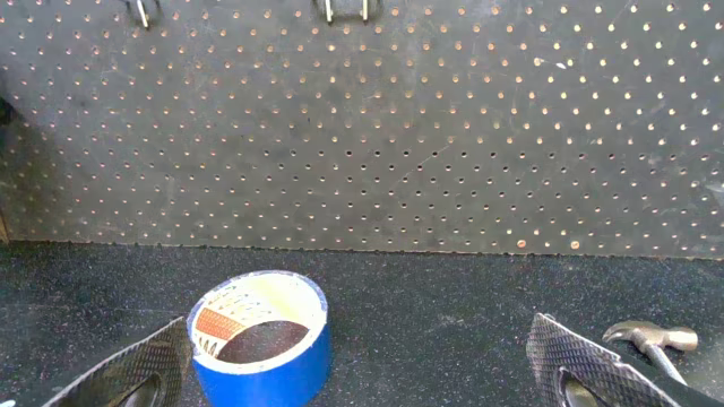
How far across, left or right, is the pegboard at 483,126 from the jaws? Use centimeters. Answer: 10.2 right
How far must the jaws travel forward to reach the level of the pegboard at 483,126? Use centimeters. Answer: 24.4
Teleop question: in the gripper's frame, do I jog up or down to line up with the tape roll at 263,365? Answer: down
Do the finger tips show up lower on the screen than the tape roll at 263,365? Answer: no
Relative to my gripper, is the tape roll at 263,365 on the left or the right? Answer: left
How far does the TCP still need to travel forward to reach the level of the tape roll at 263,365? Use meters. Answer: 0.068
